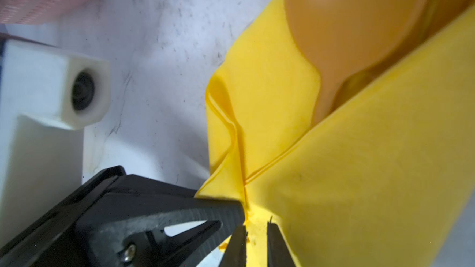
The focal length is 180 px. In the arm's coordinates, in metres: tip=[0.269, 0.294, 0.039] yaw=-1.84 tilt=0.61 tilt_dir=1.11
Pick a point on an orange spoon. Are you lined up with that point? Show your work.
Orange spoon: pixel (347, 16)
Spot straight below the gripper: (265, 215)
Offset right in the picture ≈ 0.029 m
Offset up in the picture ≈ 0.092 m
Picture right, in the arm's axes = (cos(yaw), sin(yaw)) = (cos(-1.84), sin(-1.84)) = (-0.266, -0.964)
Picture up, in the arm's axes = (-sin(yaw), cos(yaw)) = (0.964, -0.266)
Move = offset right × picture right + offset up × picture up = 0.029 × (-0.266, -0.964) + 0.092 × (0.964, -0.266) = (0.081, -0.052) m
Goal = tip + move = (0.269, 0.294) + (0.081, -0.052) = (0.350, 0.242) m
Length of the move = √(0.081² + (-0.052)²) = 0.096 m
Lined up (within 0.02 m)? 0.096 ≥ 0.02, so no
